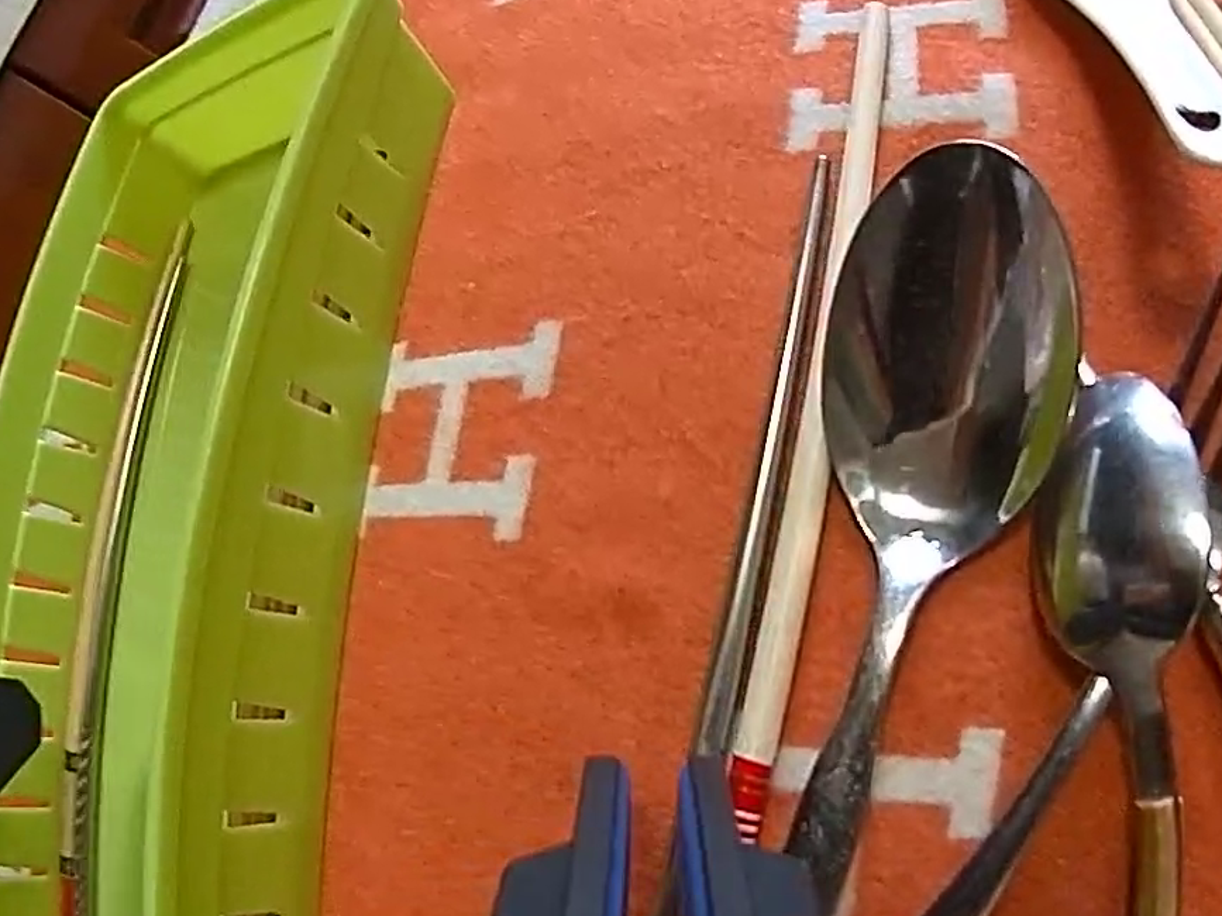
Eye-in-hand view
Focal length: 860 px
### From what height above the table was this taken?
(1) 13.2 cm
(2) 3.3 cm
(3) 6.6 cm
1

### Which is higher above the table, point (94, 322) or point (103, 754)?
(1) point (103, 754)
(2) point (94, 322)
2

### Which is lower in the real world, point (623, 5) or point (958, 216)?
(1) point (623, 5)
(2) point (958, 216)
1

